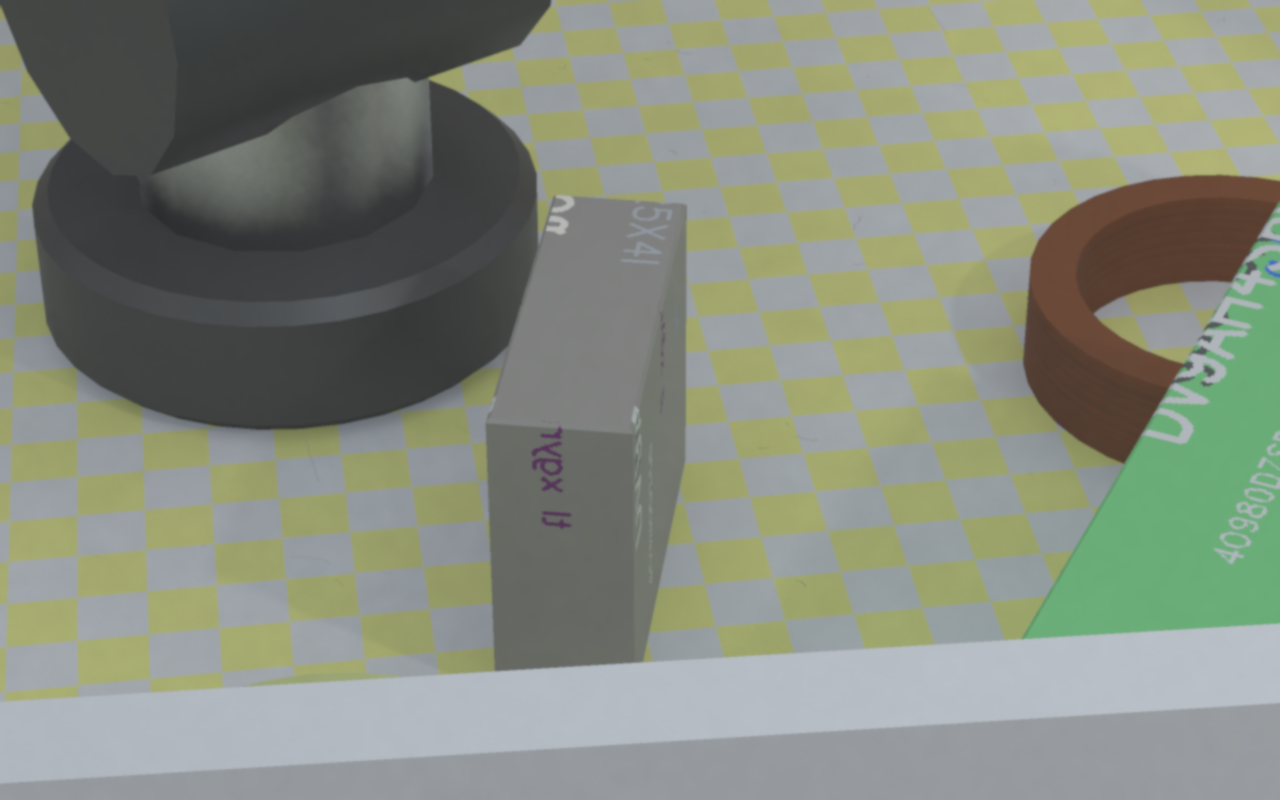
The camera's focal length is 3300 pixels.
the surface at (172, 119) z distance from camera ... 0.703 meters
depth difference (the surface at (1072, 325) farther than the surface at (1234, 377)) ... 0.147 meters
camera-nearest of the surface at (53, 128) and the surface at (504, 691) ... the surface at (504, 691)
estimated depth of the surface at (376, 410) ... 0.756 meters
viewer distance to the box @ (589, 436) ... 0.639 meters
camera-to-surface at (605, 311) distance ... 0.672 meters
